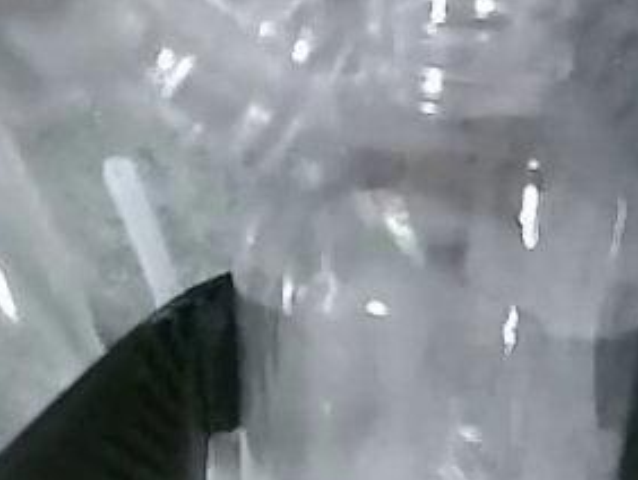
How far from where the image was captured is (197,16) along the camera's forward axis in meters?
0.12

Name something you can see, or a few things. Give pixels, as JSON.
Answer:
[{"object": "uncapped clear bottle", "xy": [449, 121]}]

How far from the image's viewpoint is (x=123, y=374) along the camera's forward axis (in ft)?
0.37

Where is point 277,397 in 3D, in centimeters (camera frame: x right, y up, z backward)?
(-0.5, -1.8, -12.3)

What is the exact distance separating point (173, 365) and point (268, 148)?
2.8 centimetres

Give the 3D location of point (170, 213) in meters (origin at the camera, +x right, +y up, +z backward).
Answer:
(-0.019, 0.003, -0.136)

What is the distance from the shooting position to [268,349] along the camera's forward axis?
0.12m

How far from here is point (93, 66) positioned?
12.4cm

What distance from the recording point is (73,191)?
13.6cm

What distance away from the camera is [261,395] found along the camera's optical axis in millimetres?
125

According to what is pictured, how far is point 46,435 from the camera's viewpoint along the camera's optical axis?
10.4 centimetres

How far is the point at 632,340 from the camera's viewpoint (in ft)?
0.39
